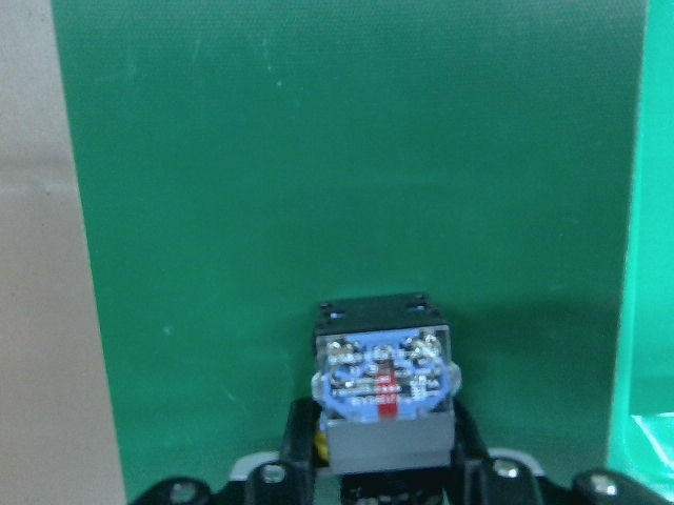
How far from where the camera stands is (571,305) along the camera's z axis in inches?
5.42

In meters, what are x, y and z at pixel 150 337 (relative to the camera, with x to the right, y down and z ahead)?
(-0.054, 0.025, 0.136)

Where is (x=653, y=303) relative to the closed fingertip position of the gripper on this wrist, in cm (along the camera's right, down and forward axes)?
(12.4, -3.6, 5.1)

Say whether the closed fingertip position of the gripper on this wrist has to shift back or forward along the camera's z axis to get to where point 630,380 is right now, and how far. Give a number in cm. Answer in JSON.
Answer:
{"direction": "forward", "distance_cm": 5.8}

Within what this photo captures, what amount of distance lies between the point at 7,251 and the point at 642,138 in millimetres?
266

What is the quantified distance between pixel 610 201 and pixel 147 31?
127mm

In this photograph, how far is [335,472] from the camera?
0.125 meters

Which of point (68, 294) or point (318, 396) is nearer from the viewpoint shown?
point (318, 396)

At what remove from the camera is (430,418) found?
124 millimetres

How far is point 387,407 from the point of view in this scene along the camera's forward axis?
12.3 cm

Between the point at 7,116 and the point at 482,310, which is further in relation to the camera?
the point at 7,116

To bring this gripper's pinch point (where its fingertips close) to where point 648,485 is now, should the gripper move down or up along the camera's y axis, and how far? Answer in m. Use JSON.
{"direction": "down", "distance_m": 0.036}

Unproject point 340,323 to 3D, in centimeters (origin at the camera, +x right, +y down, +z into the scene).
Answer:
(-0.1, 1.9, 12.6)

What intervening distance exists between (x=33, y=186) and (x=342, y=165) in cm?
14.5

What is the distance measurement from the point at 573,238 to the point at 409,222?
1.79 inches

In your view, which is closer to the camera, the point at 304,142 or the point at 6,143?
the point at 304,142

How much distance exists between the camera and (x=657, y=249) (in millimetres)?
205

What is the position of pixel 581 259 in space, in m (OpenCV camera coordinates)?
(0.066, 0.003, 0.135)

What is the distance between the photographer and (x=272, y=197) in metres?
0.128

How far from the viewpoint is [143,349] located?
13.6cm

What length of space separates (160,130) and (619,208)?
0.123 m

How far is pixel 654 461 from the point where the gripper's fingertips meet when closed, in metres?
0.131

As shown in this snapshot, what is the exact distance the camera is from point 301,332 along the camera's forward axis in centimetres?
13.7

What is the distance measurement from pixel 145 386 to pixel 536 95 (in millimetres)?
132

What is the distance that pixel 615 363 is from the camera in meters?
0.142
